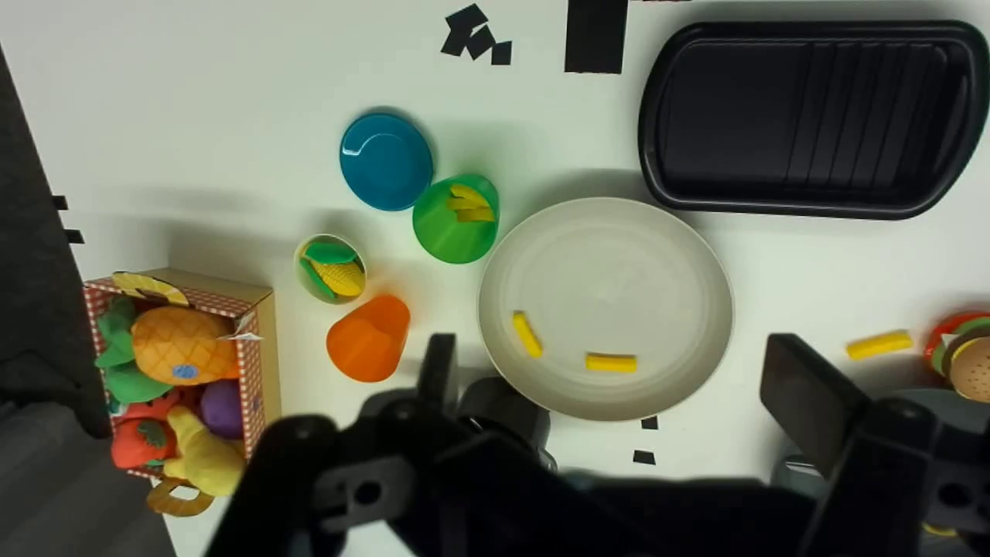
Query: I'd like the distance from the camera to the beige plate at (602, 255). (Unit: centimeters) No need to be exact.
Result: 56 centimeters
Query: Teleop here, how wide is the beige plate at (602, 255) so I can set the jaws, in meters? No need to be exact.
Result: 0.25 meters
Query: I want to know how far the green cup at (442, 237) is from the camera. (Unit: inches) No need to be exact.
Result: 21 inches
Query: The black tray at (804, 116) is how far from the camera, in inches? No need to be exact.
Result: 19 inches
